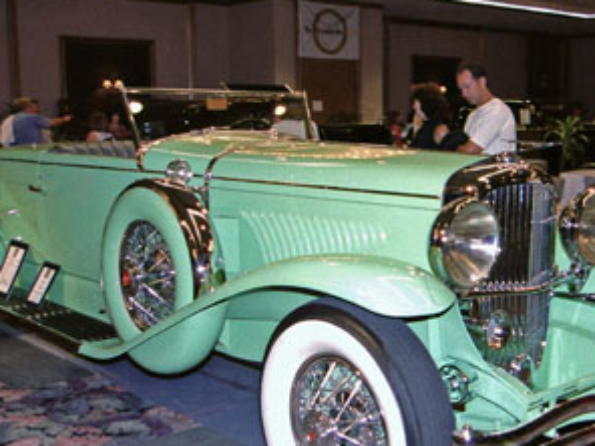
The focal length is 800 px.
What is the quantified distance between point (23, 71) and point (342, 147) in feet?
37.2

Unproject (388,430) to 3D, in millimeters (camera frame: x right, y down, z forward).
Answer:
(259, 588, 2226)

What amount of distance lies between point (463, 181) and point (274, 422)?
3.36 feet

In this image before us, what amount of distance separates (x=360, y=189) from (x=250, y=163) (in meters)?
0.65

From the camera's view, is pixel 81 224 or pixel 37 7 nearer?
pixel 81 224

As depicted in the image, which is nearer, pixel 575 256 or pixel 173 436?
pixel 575 256

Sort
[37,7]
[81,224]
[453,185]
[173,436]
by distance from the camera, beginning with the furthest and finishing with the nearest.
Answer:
1. [37,7]
2. [81,224]
3. [173,436]
4. [453,185]

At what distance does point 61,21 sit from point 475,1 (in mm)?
7718

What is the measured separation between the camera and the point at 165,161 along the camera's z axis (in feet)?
12.1

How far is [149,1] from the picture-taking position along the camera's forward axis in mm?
14655

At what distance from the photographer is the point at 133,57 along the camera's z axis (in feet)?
48.3

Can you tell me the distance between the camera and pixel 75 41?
45.9 ft

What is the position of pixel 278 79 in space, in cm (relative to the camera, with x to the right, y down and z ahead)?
(-33, -261, 1472)

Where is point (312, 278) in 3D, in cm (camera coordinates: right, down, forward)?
(5, 17, 246)

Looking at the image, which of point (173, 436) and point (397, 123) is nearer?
point (173, 436)

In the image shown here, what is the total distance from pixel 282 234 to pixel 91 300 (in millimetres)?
1591

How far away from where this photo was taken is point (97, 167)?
13.5 feet

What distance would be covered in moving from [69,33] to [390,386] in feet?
42.2

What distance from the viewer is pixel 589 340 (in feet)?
9.48

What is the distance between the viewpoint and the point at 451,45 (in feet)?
62.4

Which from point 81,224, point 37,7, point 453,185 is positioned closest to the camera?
point 453,185

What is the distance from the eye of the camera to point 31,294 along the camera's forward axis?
173 inches

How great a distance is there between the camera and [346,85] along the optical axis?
15.9m
